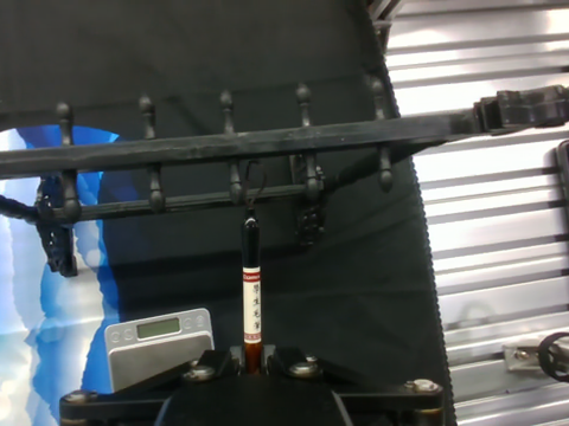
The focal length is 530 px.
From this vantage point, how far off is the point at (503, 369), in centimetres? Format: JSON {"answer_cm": 61.3}
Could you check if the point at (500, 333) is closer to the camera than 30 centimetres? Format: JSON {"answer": false}
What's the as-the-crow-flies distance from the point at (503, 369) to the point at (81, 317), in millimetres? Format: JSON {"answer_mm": 461}
